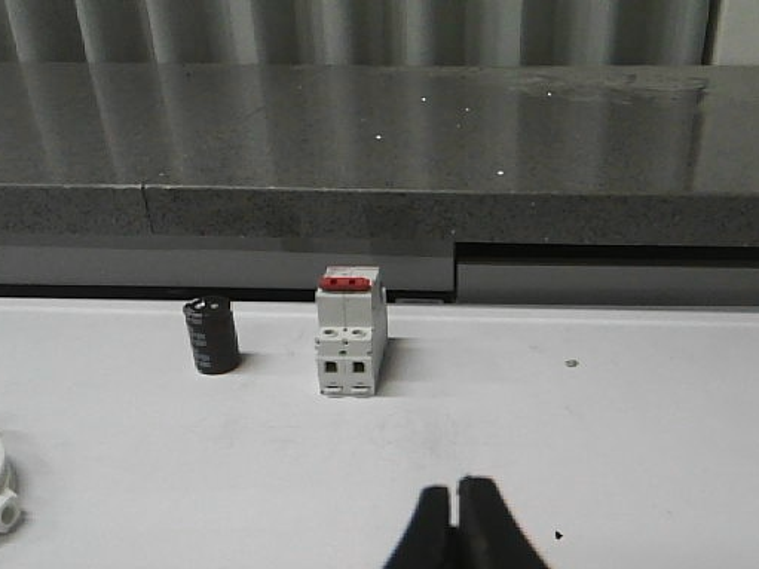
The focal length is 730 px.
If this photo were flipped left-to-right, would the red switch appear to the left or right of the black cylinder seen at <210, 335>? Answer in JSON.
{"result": "left"}
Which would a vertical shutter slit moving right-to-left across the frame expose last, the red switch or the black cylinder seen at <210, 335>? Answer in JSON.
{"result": "the black cylinder"}
